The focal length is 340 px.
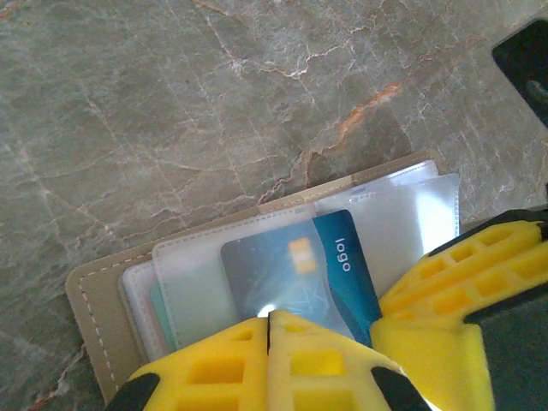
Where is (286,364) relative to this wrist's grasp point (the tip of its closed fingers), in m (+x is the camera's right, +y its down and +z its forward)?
(0.002, -0.004, -0.028)

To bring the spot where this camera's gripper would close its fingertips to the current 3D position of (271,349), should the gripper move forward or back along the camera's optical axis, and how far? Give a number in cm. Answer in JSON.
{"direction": "back", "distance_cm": 2.3}

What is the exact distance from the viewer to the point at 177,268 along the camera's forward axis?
0.316ft

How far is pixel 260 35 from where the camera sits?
12.8 cm

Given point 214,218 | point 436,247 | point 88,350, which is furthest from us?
point 436,247

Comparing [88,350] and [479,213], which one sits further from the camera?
[479,213]

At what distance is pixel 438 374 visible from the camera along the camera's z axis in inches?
3.72

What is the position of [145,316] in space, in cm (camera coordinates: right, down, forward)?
(-3.4, 3.0, 9.1)

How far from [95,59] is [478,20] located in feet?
0.787

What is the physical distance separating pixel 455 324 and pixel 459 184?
112 mm

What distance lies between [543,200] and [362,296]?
0.190 meters

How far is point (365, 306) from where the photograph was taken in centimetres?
11.8

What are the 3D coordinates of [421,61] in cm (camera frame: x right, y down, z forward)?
(8.2, -7.8, 18.0)

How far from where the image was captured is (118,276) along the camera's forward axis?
90mm

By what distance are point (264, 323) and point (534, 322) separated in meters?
0.066

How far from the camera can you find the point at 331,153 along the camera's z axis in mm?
136

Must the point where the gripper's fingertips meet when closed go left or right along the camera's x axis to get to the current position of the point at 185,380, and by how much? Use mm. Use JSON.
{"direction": "left", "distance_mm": 17}

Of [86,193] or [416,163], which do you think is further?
[416,163]

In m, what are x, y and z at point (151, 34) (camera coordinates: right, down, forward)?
(-0.038, -0.054, 0.106)

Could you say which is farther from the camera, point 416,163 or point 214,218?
point 416,163

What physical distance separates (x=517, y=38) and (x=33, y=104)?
144 mm

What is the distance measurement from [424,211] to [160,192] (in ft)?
0.374

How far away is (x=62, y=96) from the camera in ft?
0.296

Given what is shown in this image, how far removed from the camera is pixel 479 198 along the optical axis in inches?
7.33

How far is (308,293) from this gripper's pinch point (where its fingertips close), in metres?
0.022

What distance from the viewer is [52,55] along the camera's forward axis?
0.091 m

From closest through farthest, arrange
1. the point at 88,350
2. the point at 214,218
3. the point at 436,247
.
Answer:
1. the point at 88,350
2. the point at 214,218
3. the point at 436,247
